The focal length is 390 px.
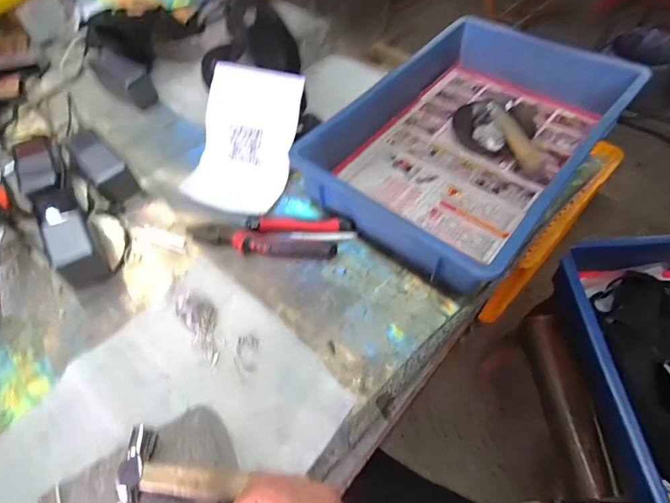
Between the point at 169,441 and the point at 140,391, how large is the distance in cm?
10.7

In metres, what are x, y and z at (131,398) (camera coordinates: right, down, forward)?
(-0.217, 0.157, 0.396)

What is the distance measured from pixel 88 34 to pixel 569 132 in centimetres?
90.6

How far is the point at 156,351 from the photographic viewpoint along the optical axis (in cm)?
43.2

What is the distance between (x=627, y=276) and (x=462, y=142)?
0.300m

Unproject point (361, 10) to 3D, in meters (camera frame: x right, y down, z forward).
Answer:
(0.103, -0.995, 1.687)

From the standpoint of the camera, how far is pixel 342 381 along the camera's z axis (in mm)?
415

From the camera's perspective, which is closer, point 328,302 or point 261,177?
point 328,302

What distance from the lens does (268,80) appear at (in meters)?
0.558

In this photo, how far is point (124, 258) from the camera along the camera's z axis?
51.1cm

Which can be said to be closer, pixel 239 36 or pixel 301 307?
pixel 301 307

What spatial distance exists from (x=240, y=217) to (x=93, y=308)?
0.221 metres

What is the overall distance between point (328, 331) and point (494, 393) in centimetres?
71.8

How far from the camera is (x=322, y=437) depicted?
370 millimetres

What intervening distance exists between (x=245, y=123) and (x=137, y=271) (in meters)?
0.260

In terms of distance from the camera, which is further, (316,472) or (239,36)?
(239,36)

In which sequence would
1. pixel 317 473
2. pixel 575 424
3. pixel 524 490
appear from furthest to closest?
1. pixel 524 490
2. pixel 575 424
3. pixel 317 473

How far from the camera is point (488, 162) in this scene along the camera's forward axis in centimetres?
58.7

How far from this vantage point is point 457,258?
0.408m

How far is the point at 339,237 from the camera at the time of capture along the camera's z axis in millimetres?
514

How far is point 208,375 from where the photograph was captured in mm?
418

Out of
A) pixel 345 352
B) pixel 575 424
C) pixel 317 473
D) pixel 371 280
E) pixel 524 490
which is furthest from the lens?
pixel 524 490

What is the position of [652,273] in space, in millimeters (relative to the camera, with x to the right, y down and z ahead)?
(461, 33, 597)
